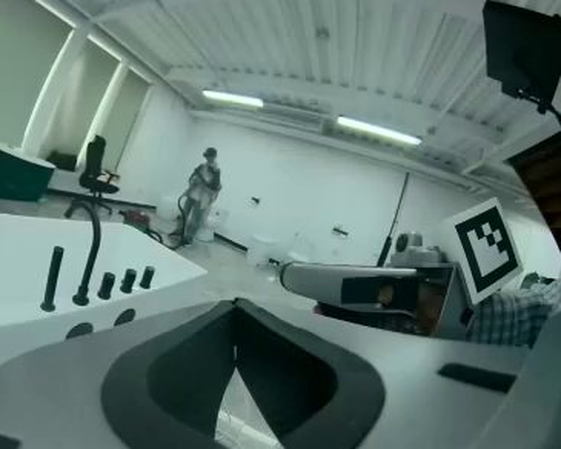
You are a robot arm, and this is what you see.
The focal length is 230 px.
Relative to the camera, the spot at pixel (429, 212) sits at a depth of 4.98 metres.
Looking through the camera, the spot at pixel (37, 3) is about 1.26 metres away.
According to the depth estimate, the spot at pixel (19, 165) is 1.79 metres from the camera.
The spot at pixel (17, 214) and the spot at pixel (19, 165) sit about 0.70 metres from each other.
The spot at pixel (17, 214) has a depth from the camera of 1.76 metres.
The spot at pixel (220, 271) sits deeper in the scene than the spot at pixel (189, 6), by 1.76 metres.
